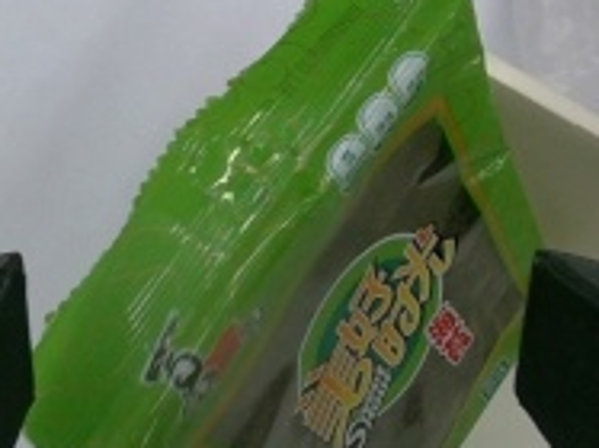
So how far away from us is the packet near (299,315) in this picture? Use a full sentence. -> The packet near (299,315) has a depth from the camera of 5.4 inches.
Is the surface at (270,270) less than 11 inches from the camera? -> yep
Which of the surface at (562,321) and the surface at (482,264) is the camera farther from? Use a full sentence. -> Looking at the surface at (562,321) and the surface at (482,264), the one further back is the surface at (482,264).
